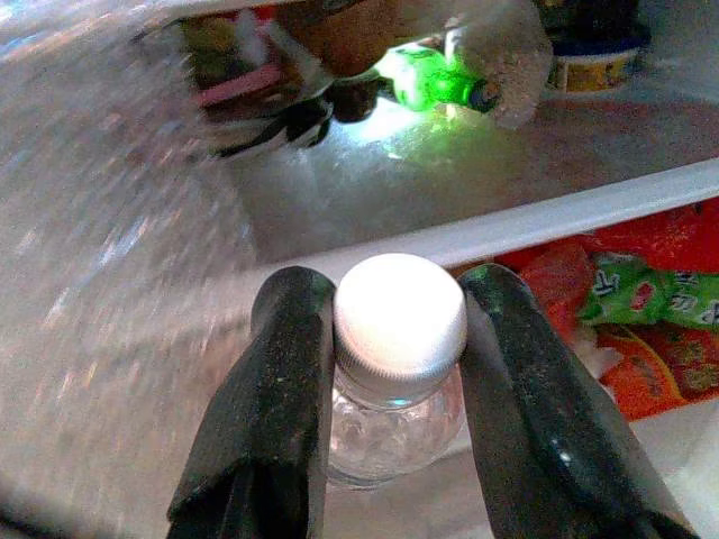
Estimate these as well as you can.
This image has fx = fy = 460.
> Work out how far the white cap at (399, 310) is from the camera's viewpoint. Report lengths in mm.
91
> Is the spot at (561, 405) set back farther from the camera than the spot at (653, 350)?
Nope
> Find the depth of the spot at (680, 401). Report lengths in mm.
410
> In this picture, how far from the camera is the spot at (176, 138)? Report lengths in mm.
162
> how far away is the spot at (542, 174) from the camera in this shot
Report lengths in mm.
375
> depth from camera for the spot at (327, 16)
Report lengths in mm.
372
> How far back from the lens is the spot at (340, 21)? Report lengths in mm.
375
